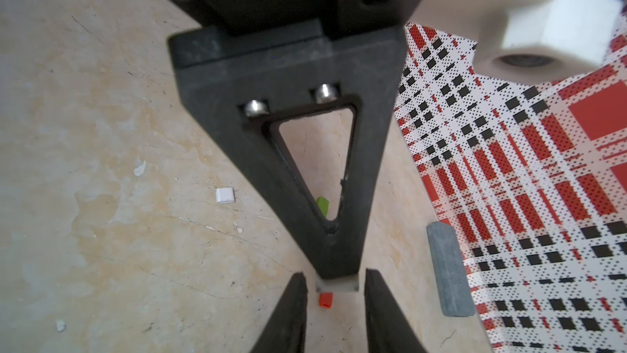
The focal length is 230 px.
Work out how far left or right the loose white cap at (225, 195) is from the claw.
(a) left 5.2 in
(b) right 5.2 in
a

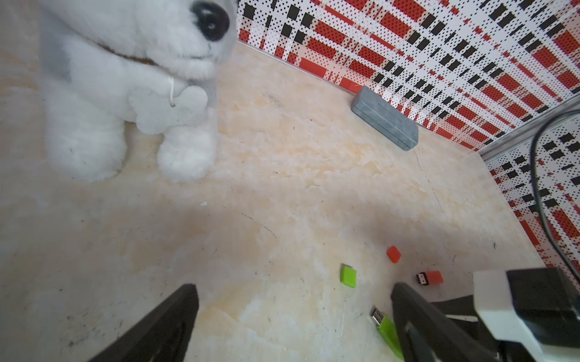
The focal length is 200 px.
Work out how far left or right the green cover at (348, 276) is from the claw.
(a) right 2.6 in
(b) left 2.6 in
a

